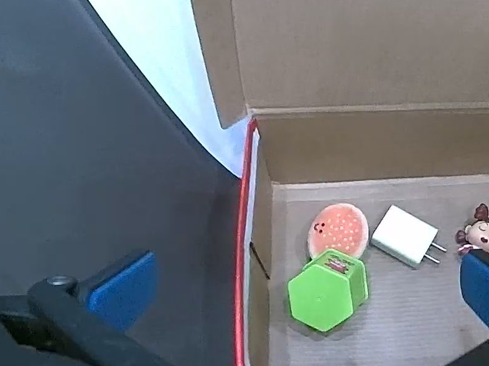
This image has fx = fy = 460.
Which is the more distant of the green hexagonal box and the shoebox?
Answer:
green hexagonal box
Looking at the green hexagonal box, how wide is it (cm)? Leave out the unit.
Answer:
6.5
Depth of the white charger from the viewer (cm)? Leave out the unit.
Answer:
36.5
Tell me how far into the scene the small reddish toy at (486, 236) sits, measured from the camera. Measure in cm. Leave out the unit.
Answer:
36.1
